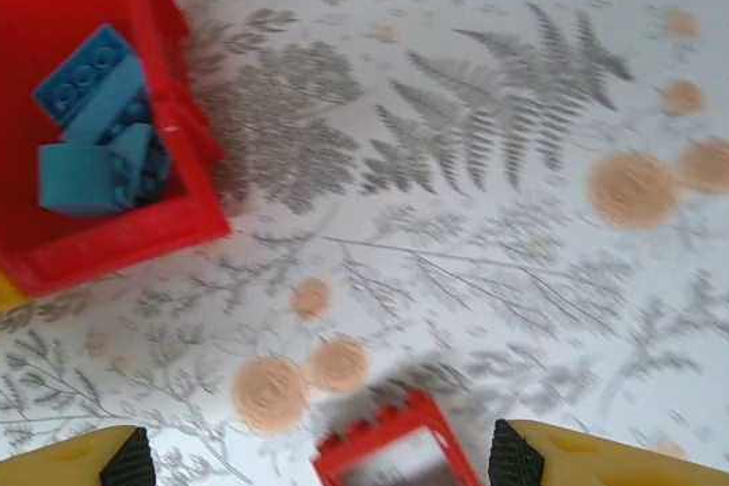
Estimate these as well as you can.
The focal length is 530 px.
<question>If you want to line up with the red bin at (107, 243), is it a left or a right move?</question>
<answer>Left.</answer>
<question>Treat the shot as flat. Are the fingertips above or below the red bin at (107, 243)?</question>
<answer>Below.</answer>
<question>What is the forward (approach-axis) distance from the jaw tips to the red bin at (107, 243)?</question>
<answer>180mm.</answer>
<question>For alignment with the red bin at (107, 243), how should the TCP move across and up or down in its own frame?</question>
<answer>Left 107mm; down 43mm.</answer>
